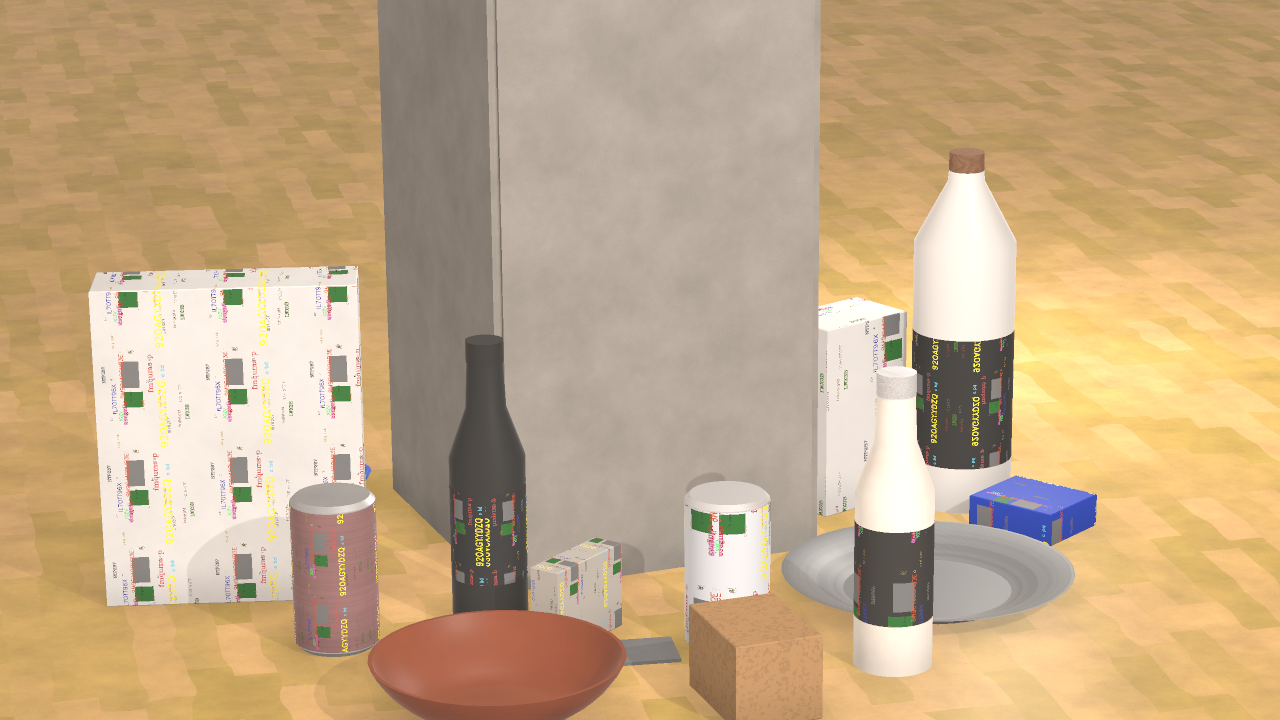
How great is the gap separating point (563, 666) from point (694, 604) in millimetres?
111

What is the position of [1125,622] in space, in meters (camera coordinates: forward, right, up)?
(2.478, 0.382, -0.207)

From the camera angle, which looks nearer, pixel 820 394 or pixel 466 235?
pixel 466 235

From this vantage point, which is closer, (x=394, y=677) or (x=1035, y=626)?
(x=394, y=677)

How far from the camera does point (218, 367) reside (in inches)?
97.70

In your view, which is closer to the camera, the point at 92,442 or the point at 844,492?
the point at 844,492

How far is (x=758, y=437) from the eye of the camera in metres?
2.60

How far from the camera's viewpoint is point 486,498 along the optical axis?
243.5 centimetres

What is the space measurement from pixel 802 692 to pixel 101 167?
6.631ft

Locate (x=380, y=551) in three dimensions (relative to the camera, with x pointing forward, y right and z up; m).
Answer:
(2.652, -0.219, -0.161)

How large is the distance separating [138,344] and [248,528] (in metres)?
0.17

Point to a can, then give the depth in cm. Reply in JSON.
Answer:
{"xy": [725, 543], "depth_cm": 238.8}

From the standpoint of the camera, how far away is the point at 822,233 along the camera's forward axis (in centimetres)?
369.8

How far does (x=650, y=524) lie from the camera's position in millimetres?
2587

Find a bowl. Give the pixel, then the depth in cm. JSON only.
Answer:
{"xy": [497, 665], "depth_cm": 237.4}

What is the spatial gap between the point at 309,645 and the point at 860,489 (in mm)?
442

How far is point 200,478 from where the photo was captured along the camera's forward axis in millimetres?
2506

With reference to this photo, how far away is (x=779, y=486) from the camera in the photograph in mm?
2624

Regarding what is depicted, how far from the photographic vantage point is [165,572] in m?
2.53
